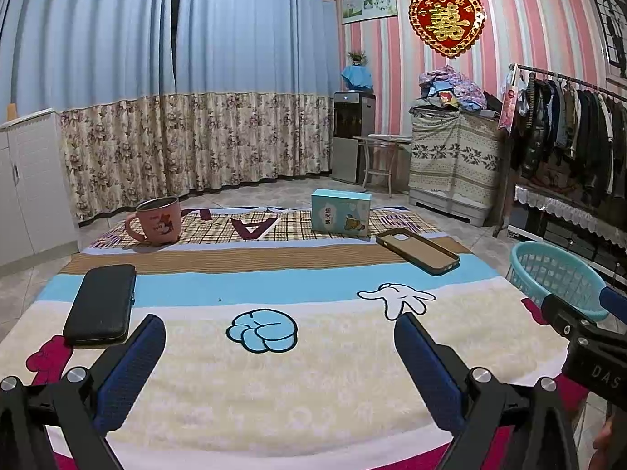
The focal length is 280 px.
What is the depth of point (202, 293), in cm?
34.0
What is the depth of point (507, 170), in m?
1.665
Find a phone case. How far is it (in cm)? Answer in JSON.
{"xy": [417, 250], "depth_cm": 43.1}
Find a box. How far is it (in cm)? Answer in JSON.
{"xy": [340, 212], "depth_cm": 50.1}
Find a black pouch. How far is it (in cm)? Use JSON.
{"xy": [102, 303], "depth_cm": 28.2}
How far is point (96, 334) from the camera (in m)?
0.238
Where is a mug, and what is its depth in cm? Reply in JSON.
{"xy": [156, 221], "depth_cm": 44.4}
